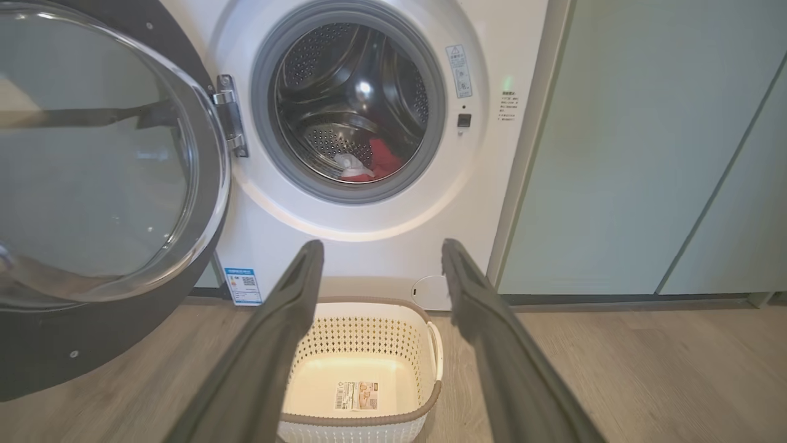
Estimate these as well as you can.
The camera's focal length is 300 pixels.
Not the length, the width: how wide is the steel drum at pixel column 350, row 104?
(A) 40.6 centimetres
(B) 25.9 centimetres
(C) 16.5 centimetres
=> B
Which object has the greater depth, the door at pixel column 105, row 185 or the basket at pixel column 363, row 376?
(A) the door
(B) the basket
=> B
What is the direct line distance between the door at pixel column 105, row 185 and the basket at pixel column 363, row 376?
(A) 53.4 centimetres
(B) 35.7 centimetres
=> A
